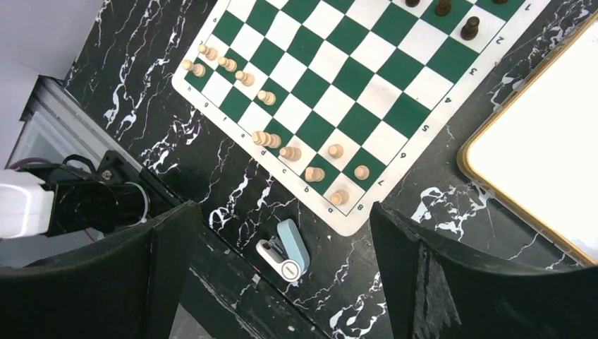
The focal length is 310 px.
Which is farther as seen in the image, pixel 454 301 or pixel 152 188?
pixel 152 188

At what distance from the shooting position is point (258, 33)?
39.2cm

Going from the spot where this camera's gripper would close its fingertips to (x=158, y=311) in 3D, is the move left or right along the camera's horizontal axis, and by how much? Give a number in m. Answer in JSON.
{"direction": "left", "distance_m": 0.041}

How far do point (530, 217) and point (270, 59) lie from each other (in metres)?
0.325

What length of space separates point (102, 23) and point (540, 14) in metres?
0.592

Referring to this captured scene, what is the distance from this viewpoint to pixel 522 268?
0.229 ft

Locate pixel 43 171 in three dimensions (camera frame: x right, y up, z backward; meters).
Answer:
(-0.284, 0.001, -0.335)

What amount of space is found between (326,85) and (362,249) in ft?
0.644

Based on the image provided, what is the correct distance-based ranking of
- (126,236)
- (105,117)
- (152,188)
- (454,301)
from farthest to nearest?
(105,117) > (152,188) > (126,236) > (454,301)

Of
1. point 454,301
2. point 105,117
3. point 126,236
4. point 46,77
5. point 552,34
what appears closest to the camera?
point 454,301

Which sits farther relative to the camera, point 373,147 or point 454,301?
point 373,147

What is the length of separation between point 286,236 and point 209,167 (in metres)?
0.150

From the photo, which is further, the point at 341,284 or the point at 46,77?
the point at 46,77

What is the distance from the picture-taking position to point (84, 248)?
85mm

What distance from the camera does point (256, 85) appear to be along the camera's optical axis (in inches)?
15.51

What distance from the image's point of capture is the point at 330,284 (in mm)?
364

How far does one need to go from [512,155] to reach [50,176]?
0.484m

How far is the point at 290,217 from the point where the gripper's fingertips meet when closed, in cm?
23.5

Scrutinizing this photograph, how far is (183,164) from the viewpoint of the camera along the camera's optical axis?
436mm

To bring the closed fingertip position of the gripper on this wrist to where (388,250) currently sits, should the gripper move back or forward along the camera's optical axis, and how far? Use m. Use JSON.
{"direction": "back", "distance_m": 0.029}

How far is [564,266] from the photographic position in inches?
11.28

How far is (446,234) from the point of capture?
32.0 cm

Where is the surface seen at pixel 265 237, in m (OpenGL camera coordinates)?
(-0.044, -0.083, -0.392)

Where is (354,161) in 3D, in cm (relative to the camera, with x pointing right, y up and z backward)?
(6.3, 1.3, -35.2)

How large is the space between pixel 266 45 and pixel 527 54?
0.930 feet

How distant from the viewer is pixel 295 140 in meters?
0.376

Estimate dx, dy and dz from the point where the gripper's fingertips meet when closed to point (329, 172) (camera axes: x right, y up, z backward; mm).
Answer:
(43, 18, -212)
